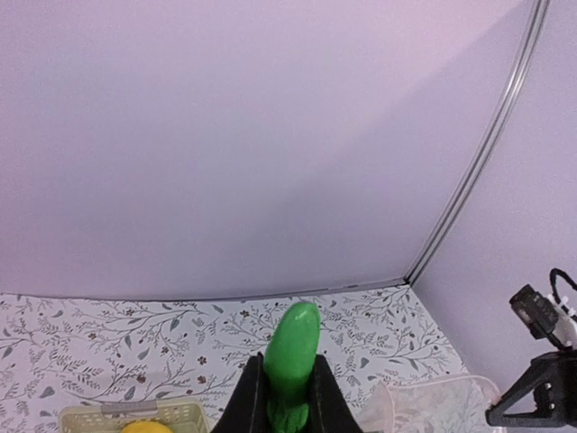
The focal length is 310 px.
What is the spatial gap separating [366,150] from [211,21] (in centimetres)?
35.2

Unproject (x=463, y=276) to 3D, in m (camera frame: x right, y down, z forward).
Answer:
(0.475, 0.171, 0.714)

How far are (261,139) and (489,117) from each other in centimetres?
57.1

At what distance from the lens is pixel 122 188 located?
17.10 inches

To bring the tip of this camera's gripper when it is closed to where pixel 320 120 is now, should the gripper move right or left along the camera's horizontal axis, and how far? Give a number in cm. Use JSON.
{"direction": "right", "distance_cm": 5.7}

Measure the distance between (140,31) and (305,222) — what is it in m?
0.443

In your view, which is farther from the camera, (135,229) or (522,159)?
(522,159)

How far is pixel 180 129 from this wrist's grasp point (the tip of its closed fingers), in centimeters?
39.7

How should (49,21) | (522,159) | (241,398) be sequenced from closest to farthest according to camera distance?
(241,398)
(49,21)
(522,159)

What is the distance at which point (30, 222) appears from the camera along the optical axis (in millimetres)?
398

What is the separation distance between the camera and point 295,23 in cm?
38.0

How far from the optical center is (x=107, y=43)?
0.310 m

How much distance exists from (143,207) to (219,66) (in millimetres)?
252

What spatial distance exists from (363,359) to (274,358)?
1.979 feet

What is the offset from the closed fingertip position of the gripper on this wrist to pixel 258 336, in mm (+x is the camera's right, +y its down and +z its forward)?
(-55, 195, 485)

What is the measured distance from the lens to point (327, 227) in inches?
24.99

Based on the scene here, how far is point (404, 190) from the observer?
2.140 ft

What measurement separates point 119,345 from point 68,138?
0.365 meters

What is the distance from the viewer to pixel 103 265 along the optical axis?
1.638ft

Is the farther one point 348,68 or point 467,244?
point 467,244

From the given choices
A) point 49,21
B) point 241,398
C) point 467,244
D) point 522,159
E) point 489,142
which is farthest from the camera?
point 467,244

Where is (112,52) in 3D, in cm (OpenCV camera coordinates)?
(-22.5, -20.7, 32.0)

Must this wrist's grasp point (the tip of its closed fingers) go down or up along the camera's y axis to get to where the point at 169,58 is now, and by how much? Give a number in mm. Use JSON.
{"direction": "up", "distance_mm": 256}

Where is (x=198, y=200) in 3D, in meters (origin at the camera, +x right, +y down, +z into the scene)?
(-0.144, -0.019, 0.496)

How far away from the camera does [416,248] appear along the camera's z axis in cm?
80.9

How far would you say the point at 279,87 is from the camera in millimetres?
431
